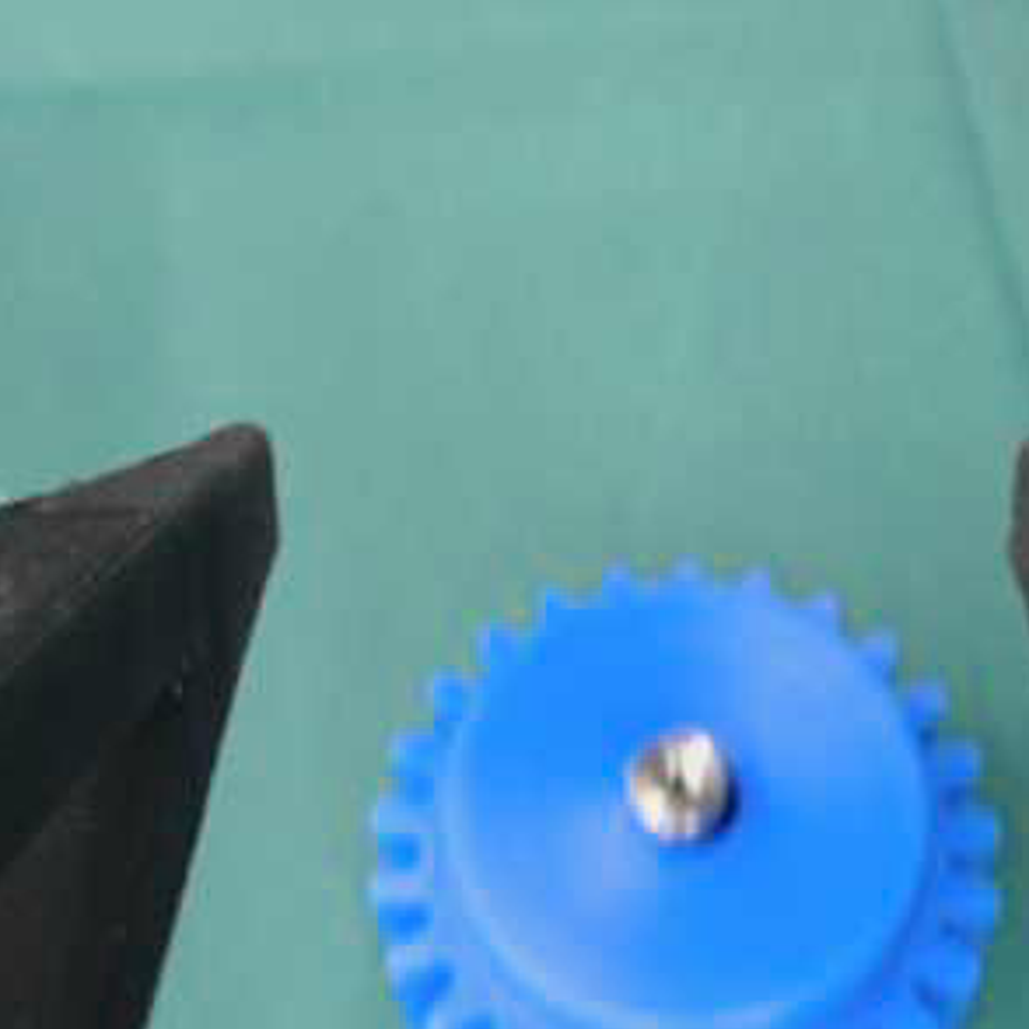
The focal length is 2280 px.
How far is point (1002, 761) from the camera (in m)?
0.323
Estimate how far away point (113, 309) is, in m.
0.365
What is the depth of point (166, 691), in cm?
13.7
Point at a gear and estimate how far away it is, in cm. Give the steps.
Pixel: (684, 894)
Opposite edges: (379, 862), (988, 862)
Size in the image = 988 - 379 = 609 px
Actual size: about 7.7 cm
Distance = focal length * actual size / size in the image = 2280 * 7.7 / 609 = 28.8 cm
